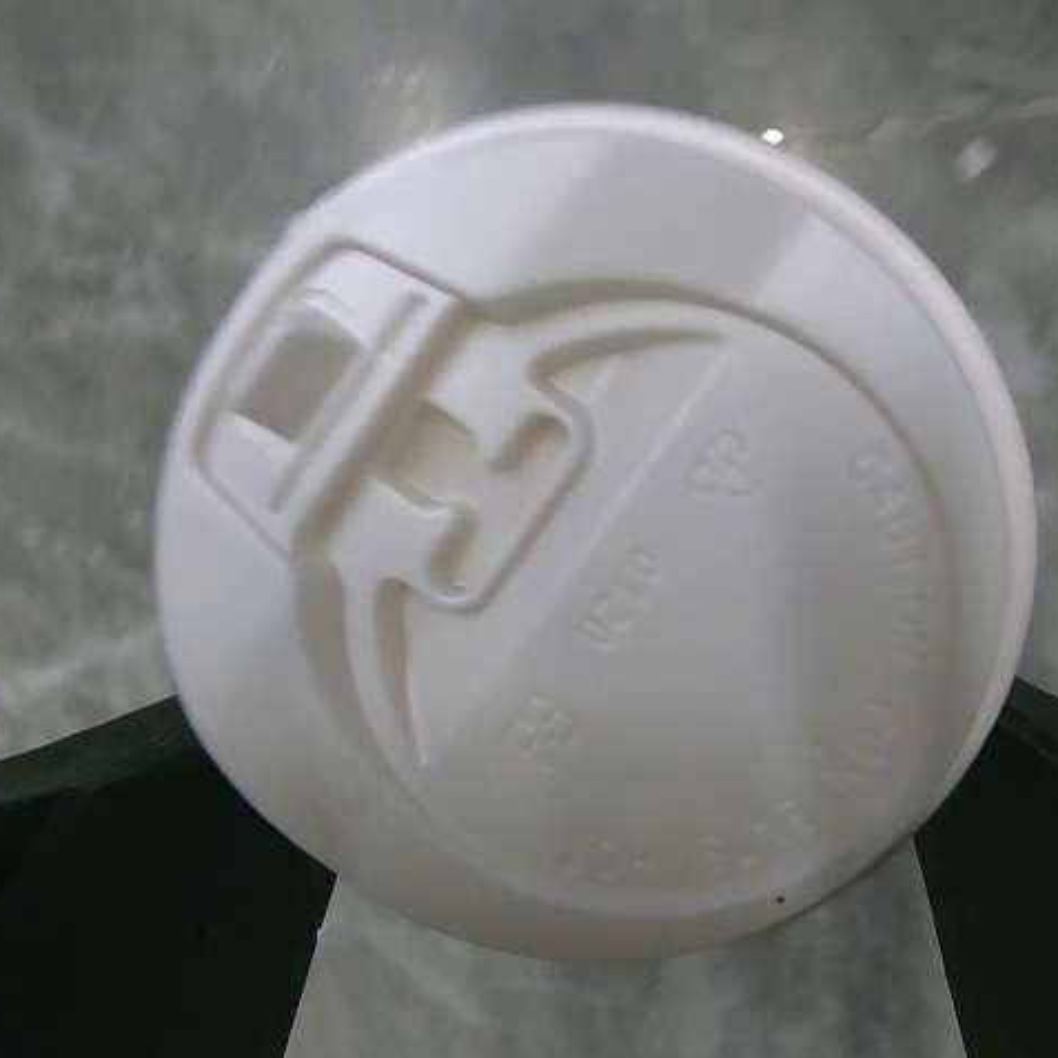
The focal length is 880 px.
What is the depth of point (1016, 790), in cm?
9.3
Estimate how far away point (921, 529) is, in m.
0.075
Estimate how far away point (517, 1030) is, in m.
0.223
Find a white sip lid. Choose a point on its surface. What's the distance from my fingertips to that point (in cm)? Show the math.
Where the fingertips would meet: pixel (628, 636), depth: about 14.9 cm
White sip lid: pixel (595, 537), depth: about 7.5 cm
Ahead = object depth - fingertip depth = 7.5 - 14.9 = -7.4 cm
Right of the fingertips: about 0.0 cm
Down from the fingertips: about -1.8 cm
Total distance = sqrt(ahead^2 + right^2 + down^2) = sqrt((-7.4)^2 + 0.0^2 + (-1.8)^2) = 7.6 cm
